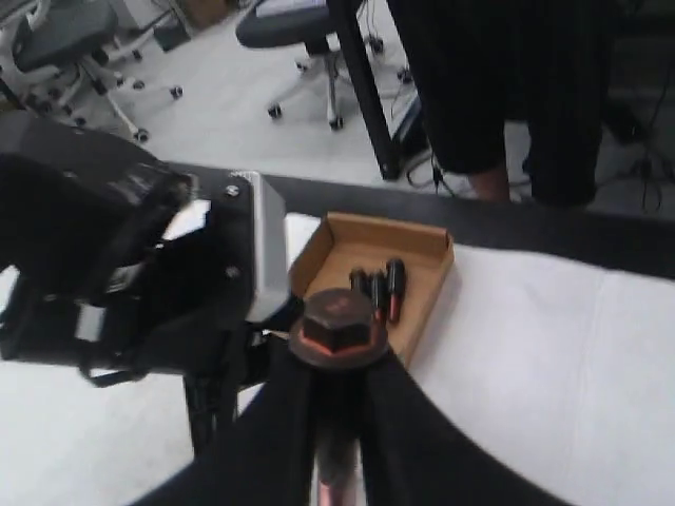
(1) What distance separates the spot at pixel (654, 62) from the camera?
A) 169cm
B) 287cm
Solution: A
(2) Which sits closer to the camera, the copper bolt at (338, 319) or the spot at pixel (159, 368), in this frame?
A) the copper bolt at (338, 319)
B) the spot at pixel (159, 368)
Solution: A
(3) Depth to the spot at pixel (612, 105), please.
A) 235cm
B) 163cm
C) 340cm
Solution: B
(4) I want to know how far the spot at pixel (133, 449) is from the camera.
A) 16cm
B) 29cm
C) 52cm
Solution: C
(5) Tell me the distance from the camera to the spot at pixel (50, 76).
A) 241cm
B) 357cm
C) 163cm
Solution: A
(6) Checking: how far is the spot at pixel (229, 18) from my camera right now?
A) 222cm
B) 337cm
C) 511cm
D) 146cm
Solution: B
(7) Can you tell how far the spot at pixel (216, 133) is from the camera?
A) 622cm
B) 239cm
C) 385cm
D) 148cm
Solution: B
